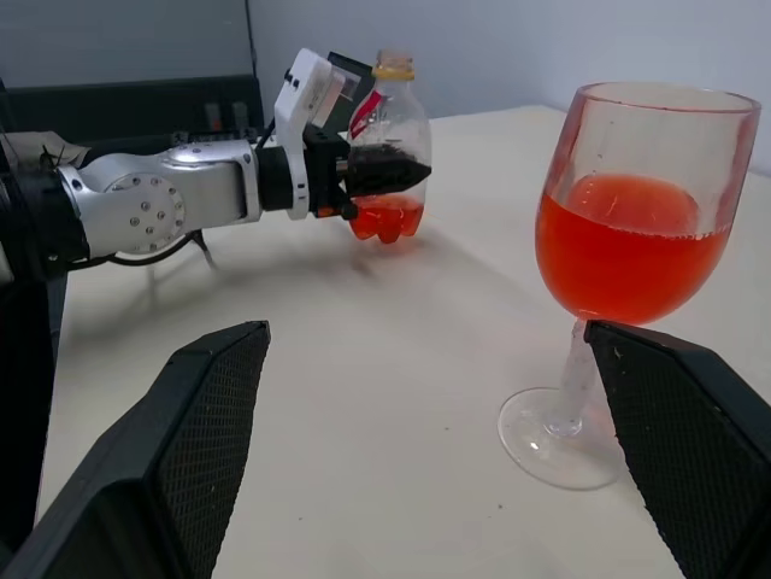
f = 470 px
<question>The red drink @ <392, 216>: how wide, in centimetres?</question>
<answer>5.5 cm</answer>
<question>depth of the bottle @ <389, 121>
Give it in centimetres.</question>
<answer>36.3 cm</answer>
